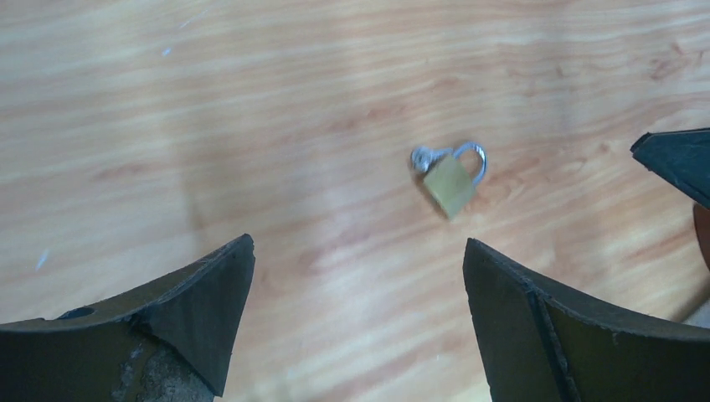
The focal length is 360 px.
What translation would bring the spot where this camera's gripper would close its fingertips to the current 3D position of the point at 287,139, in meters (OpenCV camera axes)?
(-0.044, -0.058, 0.075)

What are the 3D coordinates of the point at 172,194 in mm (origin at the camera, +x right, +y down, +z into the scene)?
(-106, -5, 203)

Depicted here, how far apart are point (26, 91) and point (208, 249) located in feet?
0.38

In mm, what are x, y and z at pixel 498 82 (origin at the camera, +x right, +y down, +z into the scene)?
(106, -94, 279)

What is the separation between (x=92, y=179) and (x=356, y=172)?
14.8cm

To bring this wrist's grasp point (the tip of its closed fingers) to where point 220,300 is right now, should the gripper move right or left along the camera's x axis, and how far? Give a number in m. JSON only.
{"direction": "left", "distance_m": 0.043}

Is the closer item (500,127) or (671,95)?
(500,127)

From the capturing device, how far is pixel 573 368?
73mm

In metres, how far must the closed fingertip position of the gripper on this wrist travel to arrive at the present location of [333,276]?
0.10

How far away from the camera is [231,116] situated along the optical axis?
0.21 m

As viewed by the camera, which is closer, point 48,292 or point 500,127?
point 48,292

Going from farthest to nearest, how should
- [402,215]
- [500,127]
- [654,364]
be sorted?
[500,127]
[402,215]
[654,364]

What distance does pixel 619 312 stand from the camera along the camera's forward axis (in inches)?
3.11

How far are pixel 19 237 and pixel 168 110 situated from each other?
0.10m

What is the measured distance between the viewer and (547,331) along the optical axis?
8.3 cm

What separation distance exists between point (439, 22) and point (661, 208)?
29.6cm

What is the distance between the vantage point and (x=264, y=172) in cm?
22.0

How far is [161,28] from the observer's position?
0.20 metres

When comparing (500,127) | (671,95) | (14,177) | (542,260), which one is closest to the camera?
(14,177)

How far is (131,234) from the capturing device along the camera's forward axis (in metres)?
0.20

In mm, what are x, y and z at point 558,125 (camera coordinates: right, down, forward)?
(167, -67, 304)

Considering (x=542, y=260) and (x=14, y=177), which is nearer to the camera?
(x=14, y=177)

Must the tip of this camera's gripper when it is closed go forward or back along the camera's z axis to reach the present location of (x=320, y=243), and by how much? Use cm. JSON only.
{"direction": "forward", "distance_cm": 8.5}

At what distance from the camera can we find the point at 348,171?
0.24m

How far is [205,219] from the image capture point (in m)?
0.21

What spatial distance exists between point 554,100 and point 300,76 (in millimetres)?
214

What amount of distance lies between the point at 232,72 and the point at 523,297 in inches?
7.65
